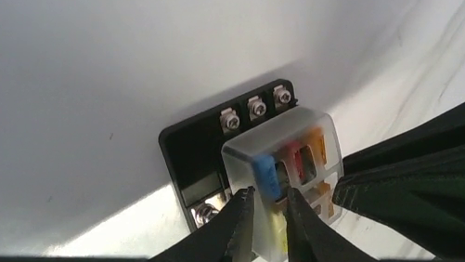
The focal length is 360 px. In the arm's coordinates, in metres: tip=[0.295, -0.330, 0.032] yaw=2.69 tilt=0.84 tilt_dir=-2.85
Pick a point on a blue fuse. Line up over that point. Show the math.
Blue fuse: at (264, 163)
Spot straight below the gripper: (253, 193)
Error right in the picture: about 0.004 m
Error up in the picture: about 0.012 m
Picture right, in the arm's axes = (cos(yaw), sin(yaw)) = (cos(2.69), sin(2.69)) = (-0.900, 0.436)
Picture up, in the arm's axes = (-sin(yaw), cos(yaw)) = (-0.436, -0.900)
Move = error right * picture right + error up * picture up = 0.004 * (-0.900, 0.436) + 0.012 * (-0.436, -0.900) = (-0.009, -0.009) m
Target = tip + move = (0.295, -0.330) + (-0.009, -0.009) = (0.286, -0.339) m
Distance to move = sqrt((-0.009)^2 + (-0.009)^2) = 0.013 m
Lined up before the move (within 0.02 m)? 0.013 < 0.02, so yes
